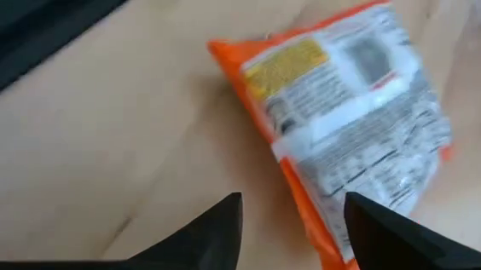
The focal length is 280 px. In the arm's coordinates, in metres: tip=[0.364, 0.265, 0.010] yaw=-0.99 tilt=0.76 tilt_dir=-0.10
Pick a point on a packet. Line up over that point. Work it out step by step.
Packet: at (328, 80)
Where the gripper would land: (297, 201)
Offset right in the picture ~ 0.010 m
Offset up in the picture ~ 0.051 m
Picture right, in the arm's axes = (cos(yaw), sin(yaw)) = (cos(-0.99), sin(-0.99)) = (0.549, -0.836)
Picture up, in the arm's axes = (-sin(yaw), cos(yaw)) = (0.836, 0.549)
Move = offset right * picture right + offset up * picture up = 0.010 * (0.549, -0.836) + 0.051 * (0.836, 0.549) = (0.048, 0.020) m
New position = tip + move = (0.364, 0.265) + (0.048, 0.020) = (0.412, 0.285) m
Length of the move = sqrt(0.048**2 + 0.020**2) = 0.052 m
Lined up to begin with (within 0.02 m)? 0.052 >= 0.02, so no
